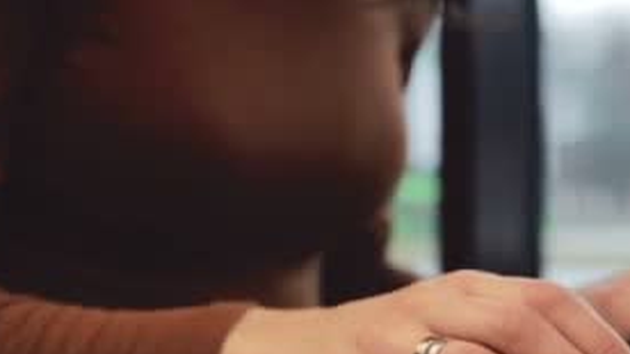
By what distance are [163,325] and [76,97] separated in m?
0.29

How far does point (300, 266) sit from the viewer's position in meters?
1.07

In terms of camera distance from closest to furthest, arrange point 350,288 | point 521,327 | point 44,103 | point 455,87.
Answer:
point 521,327 → point 44,103 → point 350,288 → point 455,87

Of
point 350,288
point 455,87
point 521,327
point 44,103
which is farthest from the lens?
point 455,87

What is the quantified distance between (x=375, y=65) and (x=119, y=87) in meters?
0.29

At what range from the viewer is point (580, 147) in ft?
6.80

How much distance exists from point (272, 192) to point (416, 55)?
39cm

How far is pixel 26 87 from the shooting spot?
2.92 ft

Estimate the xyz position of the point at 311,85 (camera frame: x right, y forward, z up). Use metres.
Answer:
(0.00, 1.00, 0.08)

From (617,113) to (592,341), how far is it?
5.42ft

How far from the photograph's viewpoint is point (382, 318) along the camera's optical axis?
584 mm

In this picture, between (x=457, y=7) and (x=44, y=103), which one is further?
(x=457, y=7)

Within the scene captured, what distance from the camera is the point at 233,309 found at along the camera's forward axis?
25.9 inches

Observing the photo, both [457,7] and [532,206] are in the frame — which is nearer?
[457,7]

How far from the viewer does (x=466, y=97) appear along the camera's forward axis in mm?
1856

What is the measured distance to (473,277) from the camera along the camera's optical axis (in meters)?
0.58

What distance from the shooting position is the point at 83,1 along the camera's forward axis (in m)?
0.90

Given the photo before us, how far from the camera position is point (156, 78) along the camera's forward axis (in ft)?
2.95

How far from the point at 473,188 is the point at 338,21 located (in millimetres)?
852

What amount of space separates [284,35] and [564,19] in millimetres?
1109

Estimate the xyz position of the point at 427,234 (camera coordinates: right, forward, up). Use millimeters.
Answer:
(183, 1932, -92)

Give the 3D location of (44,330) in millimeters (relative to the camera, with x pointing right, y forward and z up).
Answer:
(-152, 678, -86)

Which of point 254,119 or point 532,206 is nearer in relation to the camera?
point 254,119
